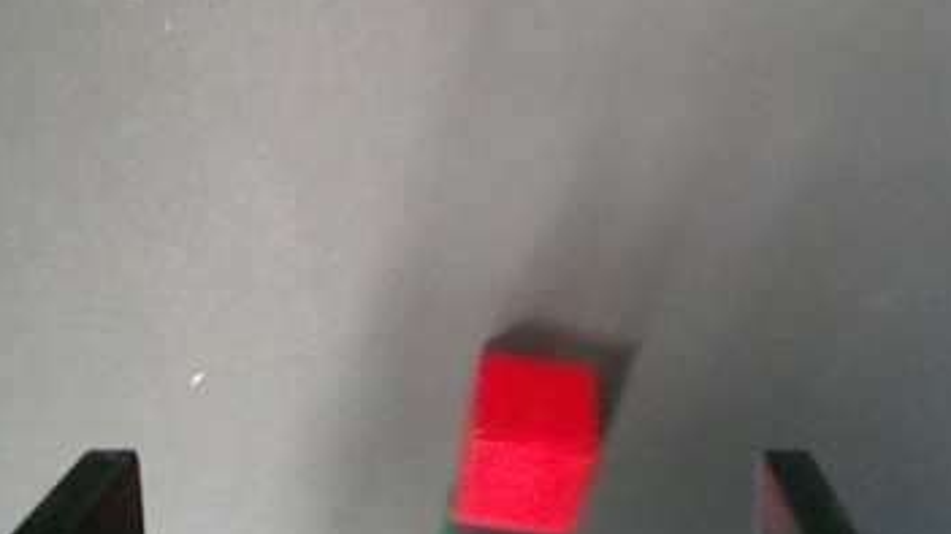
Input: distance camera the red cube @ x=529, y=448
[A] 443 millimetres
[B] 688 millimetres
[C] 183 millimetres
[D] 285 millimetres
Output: [D]
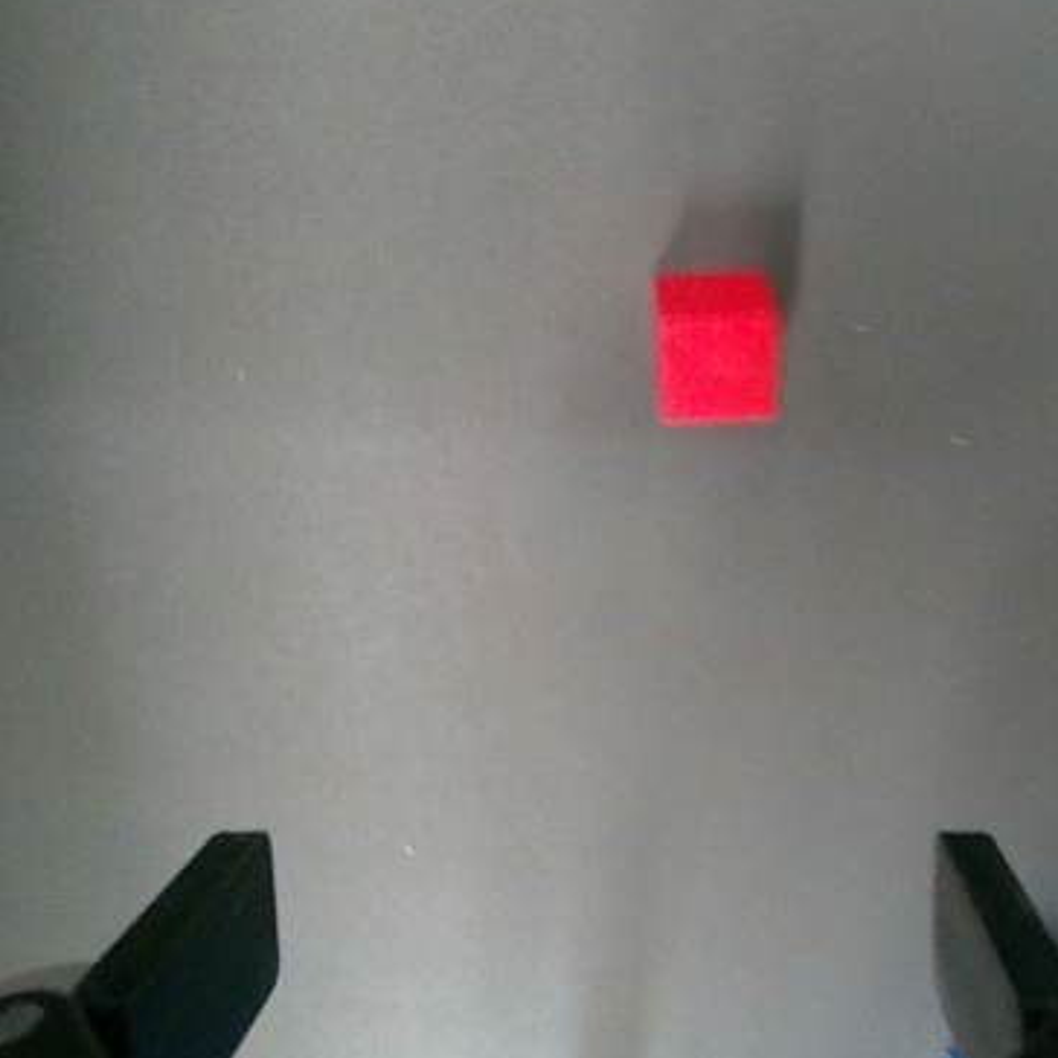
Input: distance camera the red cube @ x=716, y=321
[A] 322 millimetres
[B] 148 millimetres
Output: [A]
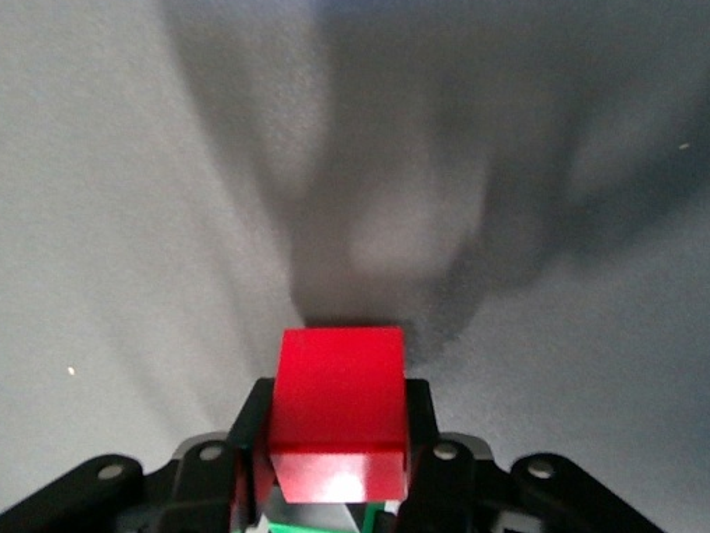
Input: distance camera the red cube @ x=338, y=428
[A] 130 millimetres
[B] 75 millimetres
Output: [A]
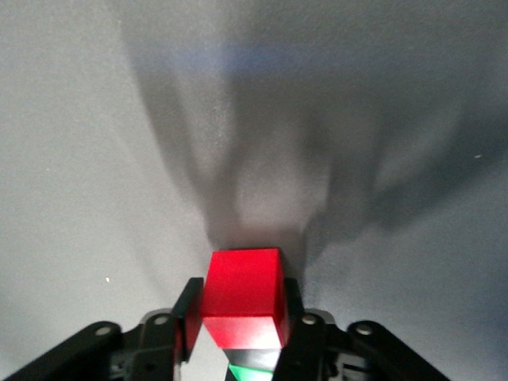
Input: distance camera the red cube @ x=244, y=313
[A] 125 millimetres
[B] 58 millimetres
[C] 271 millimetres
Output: [A]
